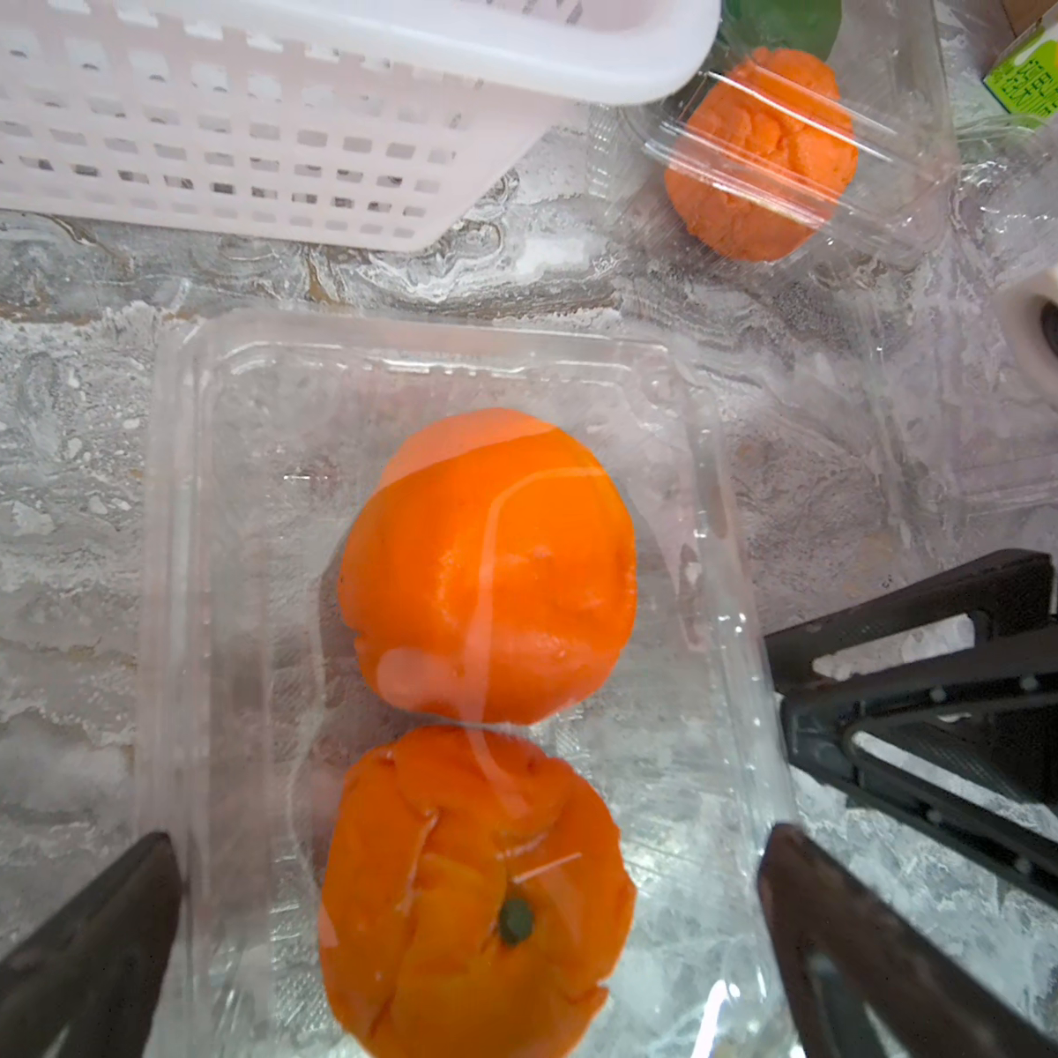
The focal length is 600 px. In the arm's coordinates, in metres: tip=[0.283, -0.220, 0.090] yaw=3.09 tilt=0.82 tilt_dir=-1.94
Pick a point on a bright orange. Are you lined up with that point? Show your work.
Bright orange: pixel (481, 894)
Going straight down, the gripper lands at: (441, 834)
Error right in the picture: about 0.007 m
Error up in the picture: about -0.009 m
Picture right, in the arm's axes = (cos(yaw), sin(yaw)) = (cos(3.09), sin(3.09)) = (-0.999, 0.052)
Picture up, in the arm's axes = (-sin(yaw), cos(yaw)) = (-0.052, -0.999)
Move = error right * picture right + error up * picture up = 0.007 * (-0.999, 0.052) + (-0.009) * (-0.052, -0.999) = (-0.007, 0.009) m
New position = tip + move = (0.283, -0.220) + (-0.007, 0.009) = (0.276, -0.211) m
Length of the move = sqrt((-0.007)^2 + 0.009^2) = 0.011 m
Lined up (within 0.02 m)? 0.011 < 0.02, so yes
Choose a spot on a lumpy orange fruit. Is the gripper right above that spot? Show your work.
Lumpy orange fruit: pixel (746, 122)
Going straight down, the gripper lands at: (441, 834)
Error right in the picture: about 0.111 m
Error up in the picture: about 0.209 m
Picture right, in the arm's axes = (cos(yaw), sin(yaw)) = (cos(3.09), sin(3.09)) = (-0.999, 0.052)
Picture up, in the arm's axes = (-sin(yaw), cos(yaw)) = (-0.052, -0.999)
Move = error right * picture right + error up * picture up = 0.111 * (-0.999, 0.052) + 0.209 * (-0.052, -0.999) = (-0.122, -0.203) m
New position = tip + move = (0.283, -0.220) + (-0.122, -0.203) = (0.161, -0.423) m
Length of the move = sqrt((-0.122)^2 + (-0.203)^2) = 0.237 m
Lined up (within 0.02 m)? 0.237 >= 0.02, so no
